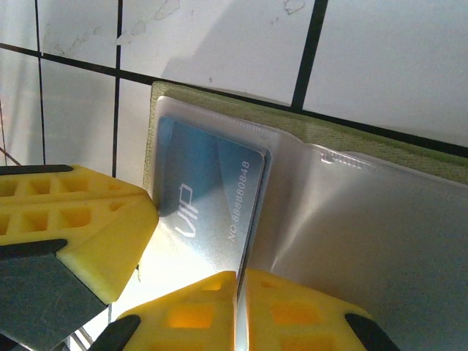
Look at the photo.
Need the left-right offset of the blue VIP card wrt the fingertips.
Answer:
Close to 1.0 cm left.
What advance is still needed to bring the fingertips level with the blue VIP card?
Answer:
About 1.9 cm.
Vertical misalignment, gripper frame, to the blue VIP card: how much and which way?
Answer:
A correction of 3.0 cm up.
